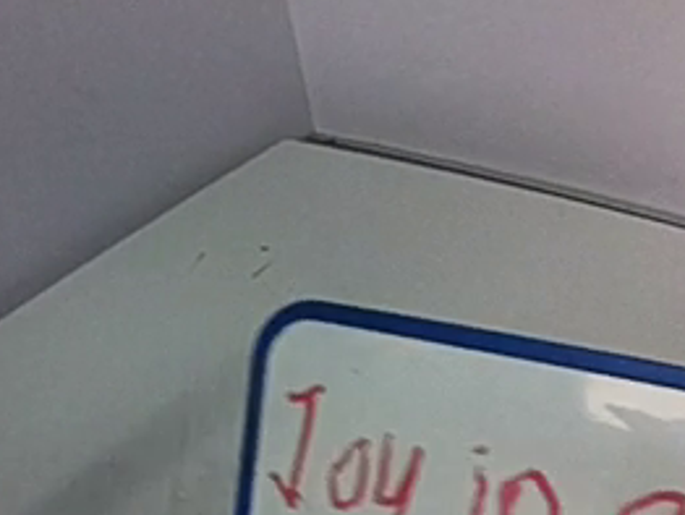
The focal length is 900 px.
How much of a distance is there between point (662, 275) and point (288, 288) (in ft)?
0.86

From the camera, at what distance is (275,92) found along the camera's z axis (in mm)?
885

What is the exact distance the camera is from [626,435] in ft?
0.69

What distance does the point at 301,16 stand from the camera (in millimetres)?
870

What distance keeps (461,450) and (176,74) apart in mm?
621

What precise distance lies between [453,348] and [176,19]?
0.61 metres

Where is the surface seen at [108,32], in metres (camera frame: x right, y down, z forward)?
(-0.192, -0.191, 0.723)

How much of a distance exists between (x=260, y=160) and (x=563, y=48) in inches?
12.16

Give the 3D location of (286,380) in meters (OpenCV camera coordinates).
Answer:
(-0.016, 0.036, 0.259)

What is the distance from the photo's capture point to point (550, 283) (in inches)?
23.61

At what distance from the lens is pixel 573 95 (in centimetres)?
70.4

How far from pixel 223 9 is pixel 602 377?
0.67 m

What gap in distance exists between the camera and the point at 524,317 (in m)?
0.57

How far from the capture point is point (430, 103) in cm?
81.4

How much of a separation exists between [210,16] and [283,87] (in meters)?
0.12

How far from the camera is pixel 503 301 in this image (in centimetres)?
59.0

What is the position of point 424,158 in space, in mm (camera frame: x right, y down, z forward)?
(78, -94, 852)

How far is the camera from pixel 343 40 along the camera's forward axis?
0.85m
